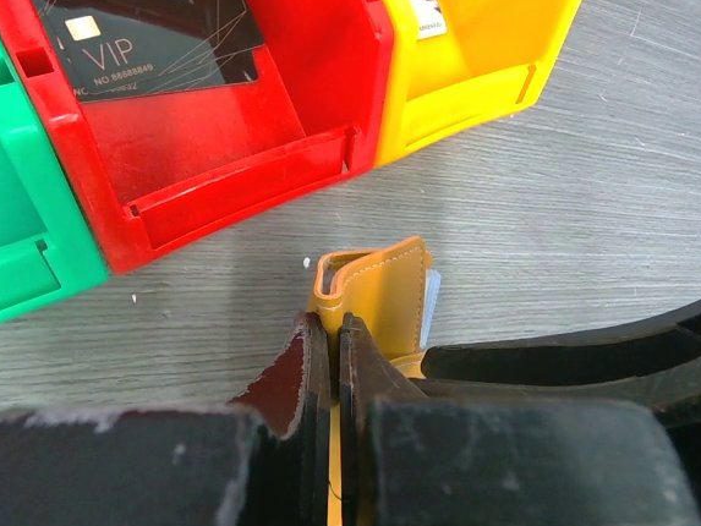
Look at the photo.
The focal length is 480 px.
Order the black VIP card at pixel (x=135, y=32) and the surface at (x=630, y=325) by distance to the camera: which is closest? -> surface at (x=630, y=325)
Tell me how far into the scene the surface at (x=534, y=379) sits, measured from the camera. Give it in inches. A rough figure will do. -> 6
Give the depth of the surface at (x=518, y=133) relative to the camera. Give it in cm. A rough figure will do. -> 31
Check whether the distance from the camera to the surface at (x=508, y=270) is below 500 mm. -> Yes.
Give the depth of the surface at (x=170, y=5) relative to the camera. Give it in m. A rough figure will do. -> 0.21
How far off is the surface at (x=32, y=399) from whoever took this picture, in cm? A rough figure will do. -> 18
